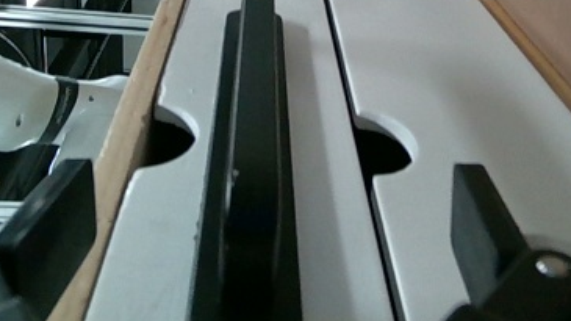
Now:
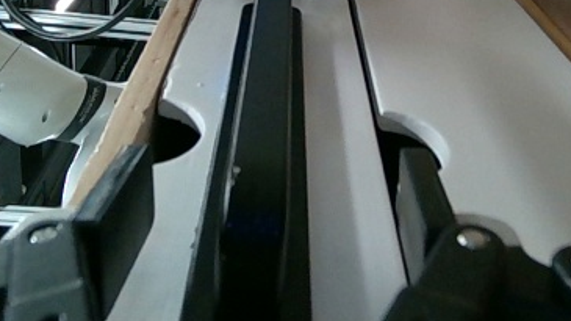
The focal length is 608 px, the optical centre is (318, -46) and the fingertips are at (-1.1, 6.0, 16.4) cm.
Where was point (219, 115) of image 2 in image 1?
[212, 118]
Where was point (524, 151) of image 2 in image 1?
[484, 145]
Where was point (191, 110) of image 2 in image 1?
[185, 114]
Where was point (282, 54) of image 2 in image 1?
[268, 59]
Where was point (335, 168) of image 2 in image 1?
[317, 165]
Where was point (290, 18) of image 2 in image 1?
[273, 24]
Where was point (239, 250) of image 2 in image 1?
[238, 240]
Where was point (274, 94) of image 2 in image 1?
[263, 98]
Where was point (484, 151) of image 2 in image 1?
[449, 146]
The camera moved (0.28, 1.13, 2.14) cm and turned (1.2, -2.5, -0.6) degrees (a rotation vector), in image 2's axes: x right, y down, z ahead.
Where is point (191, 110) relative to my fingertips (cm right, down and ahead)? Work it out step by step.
Same point in image 1: (185, 114)
Lens distortion: small
Corrected for the turn = (185, 114) rotated by (-1.2, 2.5, 0.6) degrees = (210, 125)
Parallax in x = 210 − 191 = 19 px
Pixels from centre = 210 − 318 = -108 px
Depth = (focal length × move right − pixels from centre × move ahead) / parallax = (608 × 0.28 − (-108) × 2.14) / 19 = (170.24 − (-231.12)) / 19 = 401.36 / 19 = 21.1 cm
Right of the camera = (x − centre x) × depth / focal length = (191 − 318) × 21.1 / 608 = -4.4 cm
Down from the camera = (y − centre y) × depth / focal length = (110 − (-46)) × 21.1 / 608 = 5.4 cm
From the fingertips = (right, down, depth) − fingertips = (-4.4, 5.4, 21.1) − (-1.1, 6.0, 16.4) = (-3.3, -0.6, 4.7) cm
Between the fingers? no
